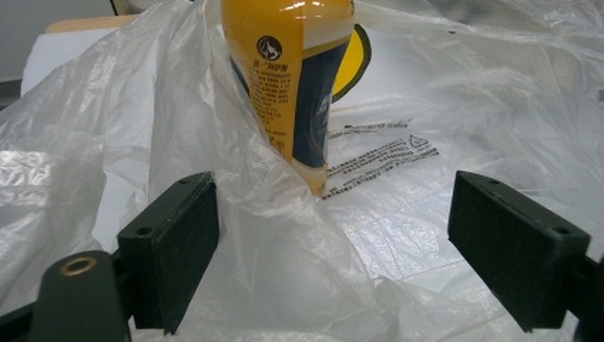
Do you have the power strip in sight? No
how far apart the bottle at pixel column 297, row 79 and the surface at column 57, row 297
Answer in a sentence. Write 'unknown' for anything that's not in the picture. In the real scene, the bottle at pixel column 297, row 79 and the surface at column 57, row 297 are separated by 111 millimeters, point to point.
